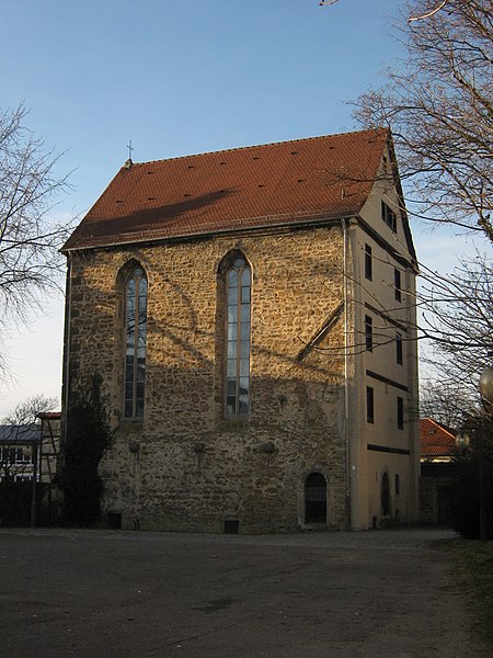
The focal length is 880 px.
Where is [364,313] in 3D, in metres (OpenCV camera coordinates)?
(3.53, -0.48, 26.25)

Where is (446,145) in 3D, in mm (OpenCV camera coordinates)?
(2286, -2098, 10016)

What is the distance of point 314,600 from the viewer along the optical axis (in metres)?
10.4

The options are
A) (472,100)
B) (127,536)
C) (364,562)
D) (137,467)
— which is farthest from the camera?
(137,467)

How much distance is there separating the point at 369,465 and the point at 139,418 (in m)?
7.52

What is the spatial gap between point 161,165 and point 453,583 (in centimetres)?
2426

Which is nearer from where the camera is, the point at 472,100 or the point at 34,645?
the point at 34,645

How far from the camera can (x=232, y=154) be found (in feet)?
105

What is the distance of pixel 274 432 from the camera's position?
84.2 feet

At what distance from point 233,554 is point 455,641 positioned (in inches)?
369

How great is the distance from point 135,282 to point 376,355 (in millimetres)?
8302

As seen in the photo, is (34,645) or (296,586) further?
(296,586)

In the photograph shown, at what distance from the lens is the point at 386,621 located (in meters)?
8.89

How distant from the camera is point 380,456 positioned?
27438mm

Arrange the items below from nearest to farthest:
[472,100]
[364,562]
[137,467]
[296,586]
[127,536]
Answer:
1. [472,100]
2. [296,586]
3. [364,562]
4. [127,536]
5. [137,467]

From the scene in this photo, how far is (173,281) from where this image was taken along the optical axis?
28.1m

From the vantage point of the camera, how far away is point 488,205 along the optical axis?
961 centimetres

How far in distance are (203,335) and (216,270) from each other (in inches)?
81.7

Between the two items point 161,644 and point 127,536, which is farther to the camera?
point 127,536

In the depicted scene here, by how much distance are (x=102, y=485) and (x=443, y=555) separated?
14.1m

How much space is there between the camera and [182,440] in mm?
27016

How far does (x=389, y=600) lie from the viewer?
10.4 m

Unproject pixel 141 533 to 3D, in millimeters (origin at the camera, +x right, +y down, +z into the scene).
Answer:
(-2973, 5806, 24891)
